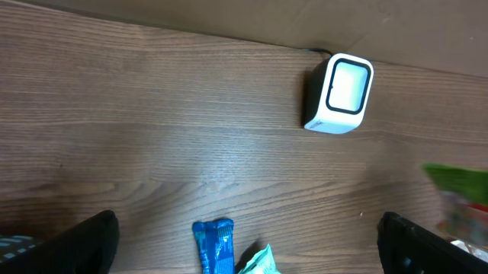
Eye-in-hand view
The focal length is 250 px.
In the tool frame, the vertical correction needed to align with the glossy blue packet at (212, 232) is 21.7 centimeters down.
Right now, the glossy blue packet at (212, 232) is 29.8 centimeters from the gripper tips.
